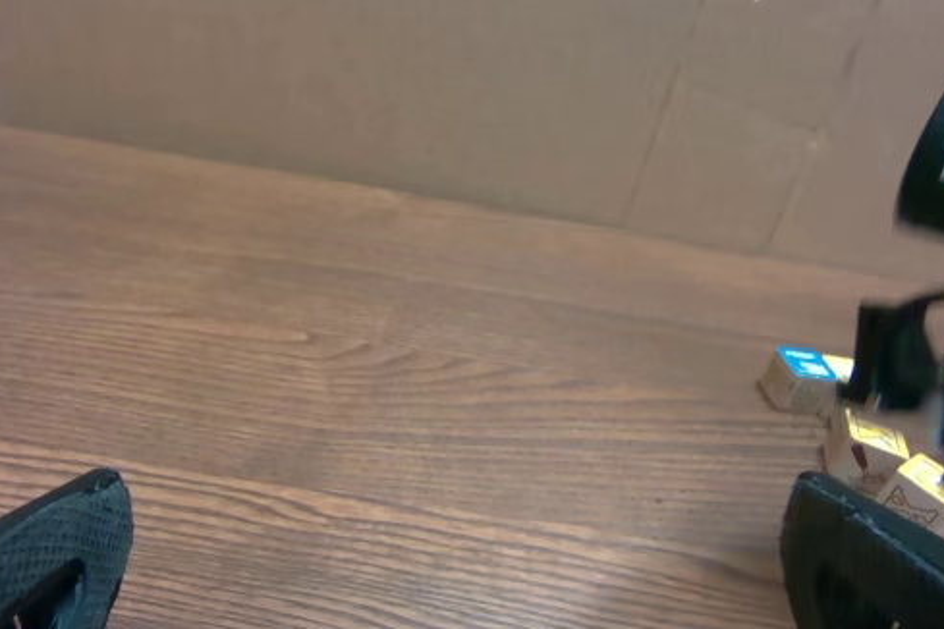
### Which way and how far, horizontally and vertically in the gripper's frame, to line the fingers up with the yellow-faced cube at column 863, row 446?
right: 23.1 centimetres; down: 16.0 centimetres

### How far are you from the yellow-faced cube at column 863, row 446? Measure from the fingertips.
34.5 centimetres

